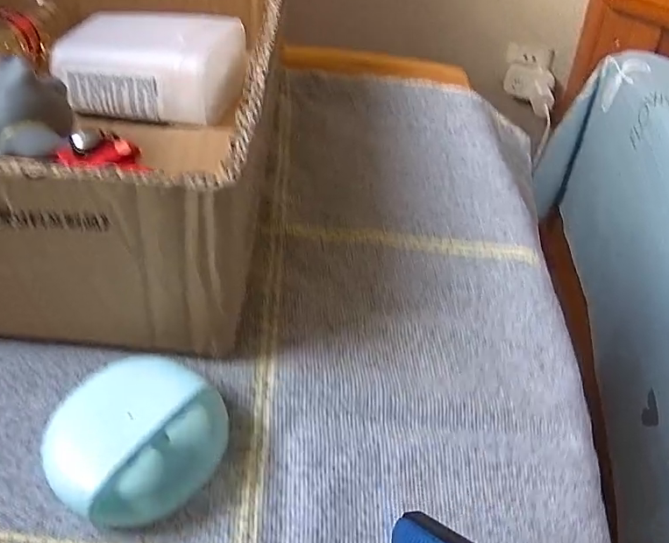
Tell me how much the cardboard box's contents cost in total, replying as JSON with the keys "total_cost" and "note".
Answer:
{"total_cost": null, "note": "The photo doesn't show what the contents cost, so I can't tell."}
whats closer to the camera the spot at pixel (252, 182) or the mint case at (135, 454)
Answer:
The mint case at (135, 454).
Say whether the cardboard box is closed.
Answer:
No, it's open.
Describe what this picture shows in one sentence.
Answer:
An open cardboard box holding a white container and other items sits on a grey cloth with yellowish stripes, with a rounded mint-coloured object in front of it and a pale blue panel to the right.
